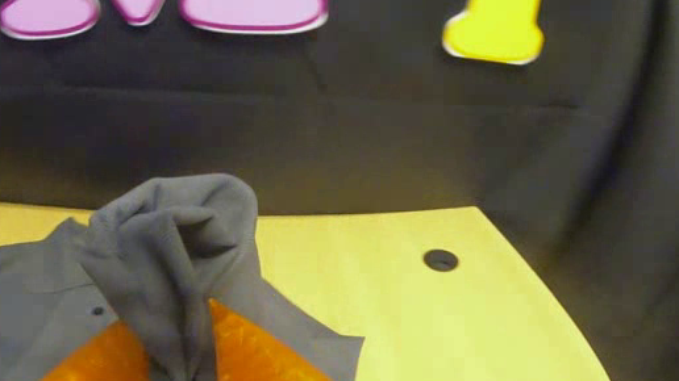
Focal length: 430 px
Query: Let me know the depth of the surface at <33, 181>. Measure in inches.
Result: Close to 18.9 in.
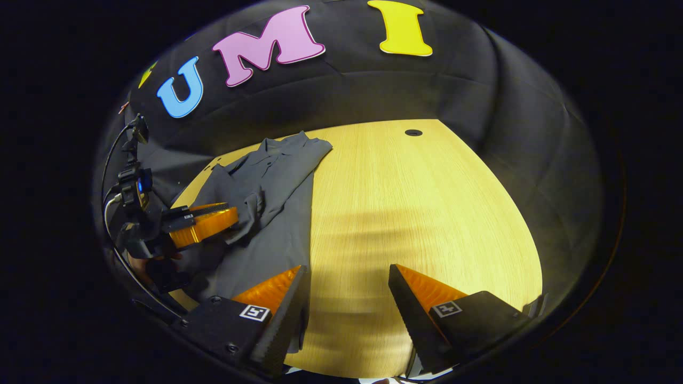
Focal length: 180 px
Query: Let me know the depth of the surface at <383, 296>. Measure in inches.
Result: Close to 6.4 in.
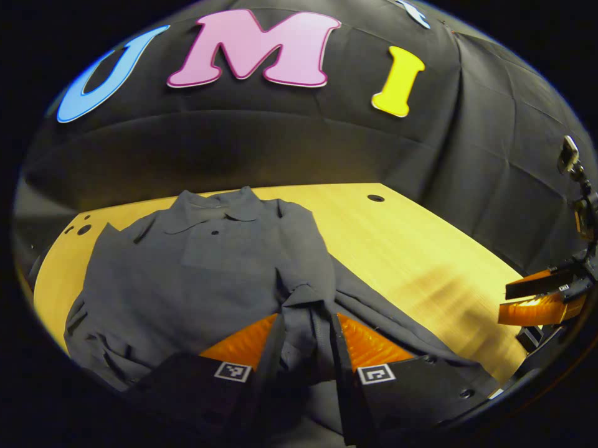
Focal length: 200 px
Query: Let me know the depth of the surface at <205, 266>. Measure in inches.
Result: Close to 10.1 in.
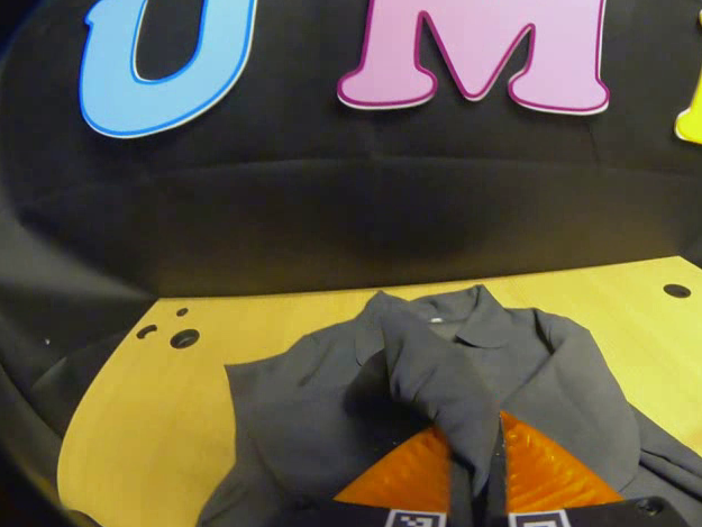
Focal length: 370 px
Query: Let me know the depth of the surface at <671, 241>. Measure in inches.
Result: Close to 19.5 in.
